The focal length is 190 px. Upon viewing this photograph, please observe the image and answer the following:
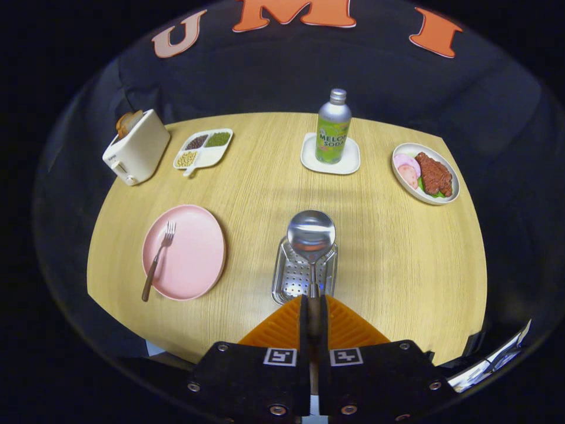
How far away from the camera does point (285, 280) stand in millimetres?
283

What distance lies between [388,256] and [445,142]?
0.644 m

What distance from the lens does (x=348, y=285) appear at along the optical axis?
0.941ft

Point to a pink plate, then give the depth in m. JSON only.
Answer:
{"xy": [195, 253], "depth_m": 0.346}

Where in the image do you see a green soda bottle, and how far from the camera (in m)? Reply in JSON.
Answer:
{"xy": [333, 128], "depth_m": 0.306}

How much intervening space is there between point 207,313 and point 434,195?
21.53 inches

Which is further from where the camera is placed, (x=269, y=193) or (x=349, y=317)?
(x=269, y=193)

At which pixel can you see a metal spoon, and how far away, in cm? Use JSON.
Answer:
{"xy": [311, 234], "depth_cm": 16.0}

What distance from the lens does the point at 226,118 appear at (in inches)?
23.29

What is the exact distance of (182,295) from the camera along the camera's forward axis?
299 mm

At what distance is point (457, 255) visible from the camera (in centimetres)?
26.9

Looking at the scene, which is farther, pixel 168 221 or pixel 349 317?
pixel 168 221

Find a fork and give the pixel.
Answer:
(148, 282)

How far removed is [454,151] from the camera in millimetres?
515

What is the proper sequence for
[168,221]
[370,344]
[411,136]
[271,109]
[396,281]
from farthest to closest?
[271,109] > [411,136] > [168,221] > [396,281] > [370,344]

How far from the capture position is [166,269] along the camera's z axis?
1.102 ft

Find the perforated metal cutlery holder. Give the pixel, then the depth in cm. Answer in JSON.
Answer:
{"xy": [291, 281], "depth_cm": 28.0}

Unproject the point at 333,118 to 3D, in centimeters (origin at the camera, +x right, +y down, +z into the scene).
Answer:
(8.0, -18.7, 28.8)

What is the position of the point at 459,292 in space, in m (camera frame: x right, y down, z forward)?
(0.349, 0.187, 0.229)

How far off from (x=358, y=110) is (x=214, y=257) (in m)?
0.660

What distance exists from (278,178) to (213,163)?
178 mm

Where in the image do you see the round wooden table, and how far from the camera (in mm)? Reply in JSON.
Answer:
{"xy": [404, 259], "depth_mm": 291}

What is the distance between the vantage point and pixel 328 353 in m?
0.060
